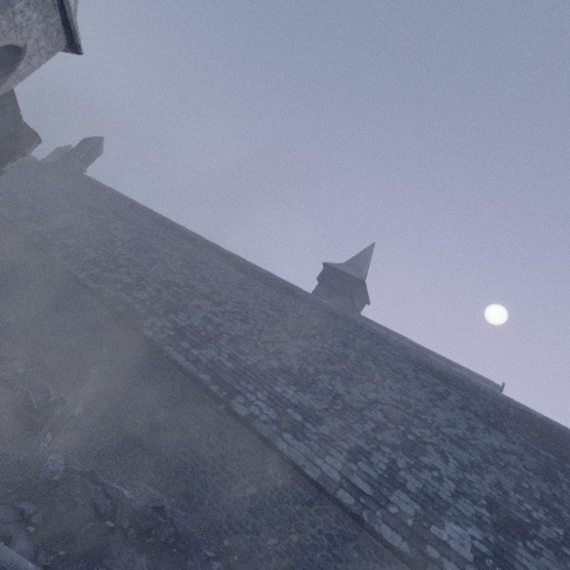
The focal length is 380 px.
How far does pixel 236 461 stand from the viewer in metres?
11.0

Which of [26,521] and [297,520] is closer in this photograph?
[26,521]

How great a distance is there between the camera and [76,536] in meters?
6.20

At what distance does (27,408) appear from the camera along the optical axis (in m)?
9.13

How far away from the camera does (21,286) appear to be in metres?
17.7

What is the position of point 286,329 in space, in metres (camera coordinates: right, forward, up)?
(0.07, 16.41, -1.85)

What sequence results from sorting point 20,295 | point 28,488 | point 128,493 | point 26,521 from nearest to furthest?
point 26,521, point 28,488, point 128,493, point 20,295

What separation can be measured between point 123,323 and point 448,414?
1233 centimetres

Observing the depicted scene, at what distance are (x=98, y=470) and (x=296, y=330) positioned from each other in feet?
29.7

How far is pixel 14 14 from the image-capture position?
6733 millimetres

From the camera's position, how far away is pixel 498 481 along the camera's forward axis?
11.2 metres

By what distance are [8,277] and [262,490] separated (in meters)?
15.9

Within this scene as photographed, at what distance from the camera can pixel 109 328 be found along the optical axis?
583 inches

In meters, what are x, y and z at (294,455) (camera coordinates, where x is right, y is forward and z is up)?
(0.27, 10.50, -4.51)

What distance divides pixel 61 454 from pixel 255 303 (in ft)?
33.3

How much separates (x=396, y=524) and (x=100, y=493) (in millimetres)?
6622

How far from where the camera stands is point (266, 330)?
15926 mm

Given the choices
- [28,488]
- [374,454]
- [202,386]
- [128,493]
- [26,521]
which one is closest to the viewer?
[26,521]

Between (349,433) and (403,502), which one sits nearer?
(403,502)

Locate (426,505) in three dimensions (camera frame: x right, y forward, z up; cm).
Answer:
(359, 998, -555)

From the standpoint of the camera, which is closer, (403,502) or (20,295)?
(403,502)

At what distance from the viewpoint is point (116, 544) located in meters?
6.73

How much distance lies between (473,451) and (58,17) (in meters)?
15.9
